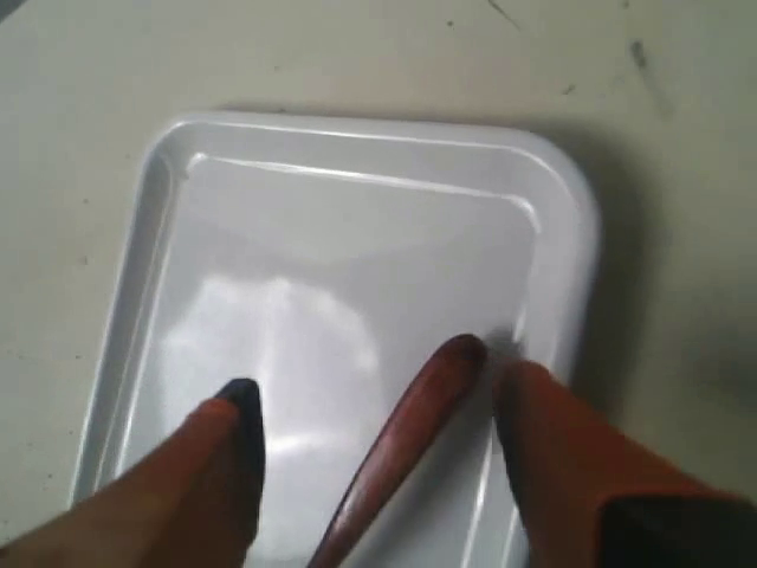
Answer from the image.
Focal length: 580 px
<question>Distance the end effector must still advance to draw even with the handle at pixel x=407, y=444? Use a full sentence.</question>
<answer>The forward distance from the fingertips along the gripper's axis to the handle at pixel x=407, y=444 is 3 cm.</answer>
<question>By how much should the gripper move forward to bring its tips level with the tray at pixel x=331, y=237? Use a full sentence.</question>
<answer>Depth-wise, along the approach, the tray at pixel x=331, y=237 lies in front of the fingers by 9 cm.</answer>
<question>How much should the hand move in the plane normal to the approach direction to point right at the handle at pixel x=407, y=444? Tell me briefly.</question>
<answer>Move 1 cm to the right and 3 cm down.</answer>
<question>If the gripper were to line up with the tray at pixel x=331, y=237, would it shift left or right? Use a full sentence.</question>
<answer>Relative to my fingers, the tray at pixel x=331, y=237 is on my left.</answer>
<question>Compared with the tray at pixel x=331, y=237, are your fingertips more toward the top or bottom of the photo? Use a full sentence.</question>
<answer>The fingertips are closer to the bottom edge than the tray at pixel x=331, y=237.</answer>
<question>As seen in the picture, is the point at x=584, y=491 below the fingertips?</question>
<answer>Yes.</answer>
